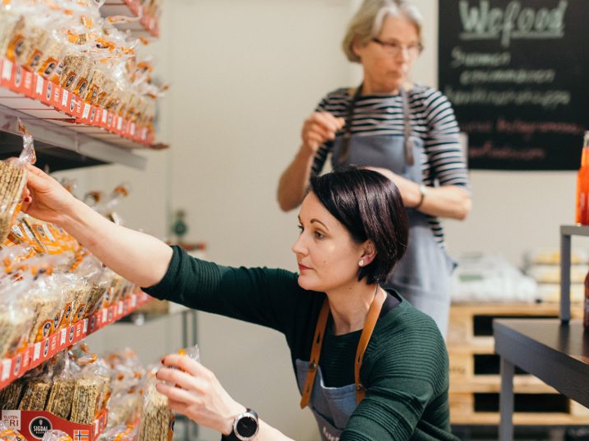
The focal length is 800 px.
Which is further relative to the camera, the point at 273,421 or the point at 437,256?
the point at 273,421

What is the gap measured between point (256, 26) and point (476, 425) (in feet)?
8.13

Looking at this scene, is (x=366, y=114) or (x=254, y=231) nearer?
(x=366, y=114)

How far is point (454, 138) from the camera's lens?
2715 mm

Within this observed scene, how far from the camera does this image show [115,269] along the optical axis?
1.85m

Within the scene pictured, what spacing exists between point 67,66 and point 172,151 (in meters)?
2.97

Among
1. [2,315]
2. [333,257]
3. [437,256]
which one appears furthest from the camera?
[437,256]

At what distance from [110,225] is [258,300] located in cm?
46

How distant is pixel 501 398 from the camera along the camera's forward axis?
2.54 m

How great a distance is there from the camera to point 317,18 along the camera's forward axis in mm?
4522

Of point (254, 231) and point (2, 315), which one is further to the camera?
point (254, 231)

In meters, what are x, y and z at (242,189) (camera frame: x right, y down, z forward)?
(-0.30, -0.18, 4.59)

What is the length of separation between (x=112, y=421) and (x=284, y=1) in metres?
3.00

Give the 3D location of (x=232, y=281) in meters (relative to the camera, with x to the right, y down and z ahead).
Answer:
(-0.16, 0.16, 2.05)

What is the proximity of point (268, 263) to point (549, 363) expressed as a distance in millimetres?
2559

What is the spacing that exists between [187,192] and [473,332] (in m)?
1.80

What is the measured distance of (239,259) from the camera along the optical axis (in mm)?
4612

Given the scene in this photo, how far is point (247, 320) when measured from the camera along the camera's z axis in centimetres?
214

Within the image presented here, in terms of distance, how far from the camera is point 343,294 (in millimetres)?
1928

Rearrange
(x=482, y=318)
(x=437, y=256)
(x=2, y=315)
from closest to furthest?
(x=2, y=315), (x=437, y=256), (x=482, y=318)

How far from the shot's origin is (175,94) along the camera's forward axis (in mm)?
4577

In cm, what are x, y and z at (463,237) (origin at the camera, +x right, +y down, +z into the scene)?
(95, 9, 446)

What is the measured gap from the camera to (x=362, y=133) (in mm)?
2775
